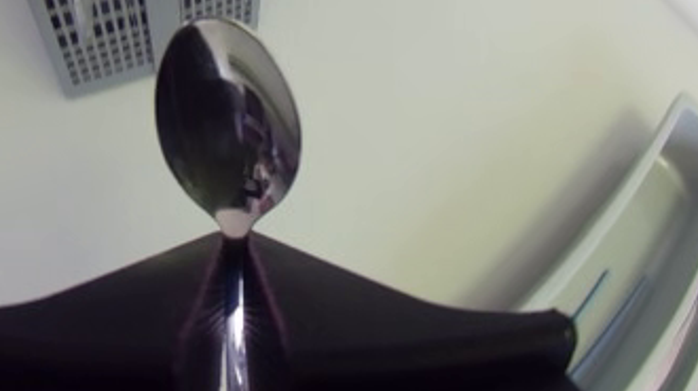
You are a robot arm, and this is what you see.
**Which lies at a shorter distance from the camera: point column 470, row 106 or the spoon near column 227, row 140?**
The spoon near column 227, row 140 is nearer the lens.

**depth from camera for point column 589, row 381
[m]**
Around 0.253 m.

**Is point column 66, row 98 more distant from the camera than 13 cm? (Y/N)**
Y

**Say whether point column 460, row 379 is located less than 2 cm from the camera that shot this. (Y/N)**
N

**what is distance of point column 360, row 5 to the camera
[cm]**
Its depth is about 35.9 cm.

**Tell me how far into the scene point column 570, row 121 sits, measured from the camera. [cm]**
It's roughly 35.4 cm from the lens.

